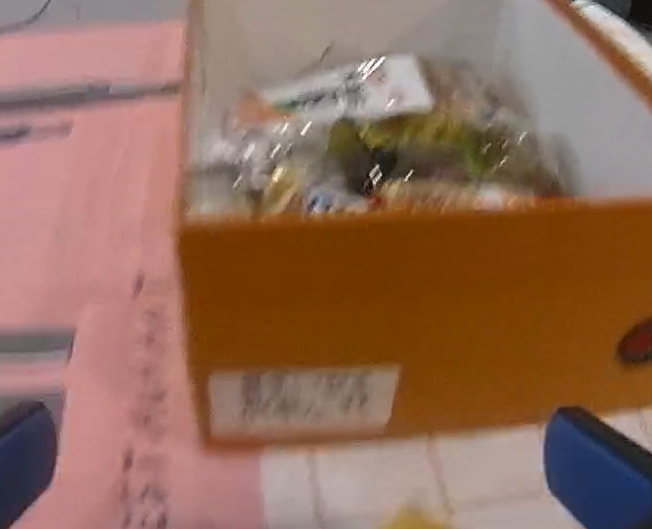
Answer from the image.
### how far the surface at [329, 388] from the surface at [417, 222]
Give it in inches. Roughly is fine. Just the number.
3

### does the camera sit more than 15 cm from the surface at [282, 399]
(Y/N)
Y.

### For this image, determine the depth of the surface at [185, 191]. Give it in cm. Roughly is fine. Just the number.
24

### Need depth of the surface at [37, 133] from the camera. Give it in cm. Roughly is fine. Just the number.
50

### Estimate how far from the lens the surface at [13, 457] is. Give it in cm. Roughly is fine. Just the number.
11

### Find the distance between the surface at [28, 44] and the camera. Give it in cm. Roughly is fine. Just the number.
62

